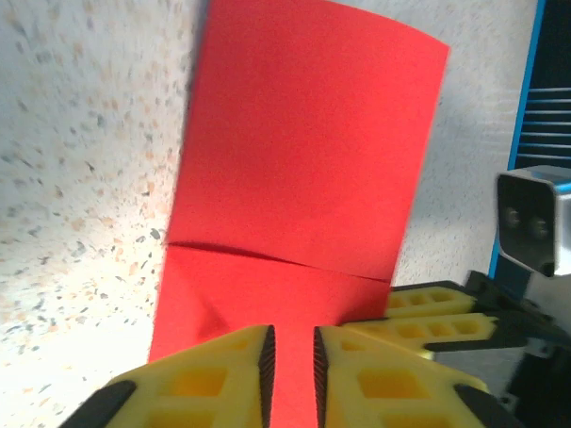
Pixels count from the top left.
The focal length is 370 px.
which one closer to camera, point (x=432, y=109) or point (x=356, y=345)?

Point (x=356, y=345).

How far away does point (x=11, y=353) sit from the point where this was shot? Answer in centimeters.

11.2 cm.

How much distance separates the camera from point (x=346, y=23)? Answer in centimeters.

13.7 cm.

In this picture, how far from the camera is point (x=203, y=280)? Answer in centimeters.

15.1 cm.

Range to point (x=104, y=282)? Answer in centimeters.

12.9 cm.

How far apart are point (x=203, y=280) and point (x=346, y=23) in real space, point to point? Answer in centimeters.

11.6 cm.

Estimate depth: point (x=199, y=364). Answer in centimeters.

7.1 cm.

